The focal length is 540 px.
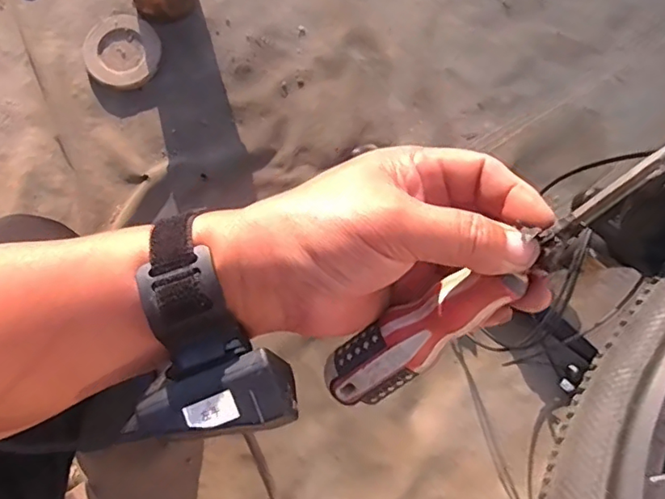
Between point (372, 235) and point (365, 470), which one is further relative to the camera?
point (365, 470)

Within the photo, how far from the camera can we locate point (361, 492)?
75.4 centimetres

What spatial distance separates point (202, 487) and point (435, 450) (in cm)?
32.1

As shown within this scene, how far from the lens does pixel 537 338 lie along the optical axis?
0.682 meters

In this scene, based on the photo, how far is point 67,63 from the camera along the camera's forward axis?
795mm

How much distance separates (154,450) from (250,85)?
1.850ft

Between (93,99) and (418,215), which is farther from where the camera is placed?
(93,99)

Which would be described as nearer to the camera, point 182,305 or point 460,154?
point 182,305

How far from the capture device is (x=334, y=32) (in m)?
0.861

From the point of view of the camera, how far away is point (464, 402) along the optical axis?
787 millimetres

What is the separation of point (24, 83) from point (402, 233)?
0.807 metres

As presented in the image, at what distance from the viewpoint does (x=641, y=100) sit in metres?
0.924

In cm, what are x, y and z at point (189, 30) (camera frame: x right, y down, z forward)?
(-23.5, -35.9, 83.6)

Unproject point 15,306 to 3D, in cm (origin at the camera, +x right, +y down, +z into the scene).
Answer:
(-14.1, 2.5, 22.3)

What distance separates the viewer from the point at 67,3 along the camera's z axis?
2.670 feet

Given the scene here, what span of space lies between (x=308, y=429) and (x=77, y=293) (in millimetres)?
592

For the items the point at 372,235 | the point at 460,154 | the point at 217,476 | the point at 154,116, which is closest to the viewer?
the point at 372,235

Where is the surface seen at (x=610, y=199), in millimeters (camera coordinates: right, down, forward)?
(108, -20, 229)

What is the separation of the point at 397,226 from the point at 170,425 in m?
0.133

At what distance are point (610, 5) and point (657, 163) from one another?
2.794ft

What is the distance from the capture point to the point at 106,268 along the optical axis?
0.232m

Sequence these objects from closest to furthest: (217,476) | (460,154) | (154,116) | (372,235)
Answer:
(372,235)
(460,154)
(217,476)
(154,116)

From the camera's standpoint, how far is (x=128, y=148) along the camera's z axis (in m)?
0.784
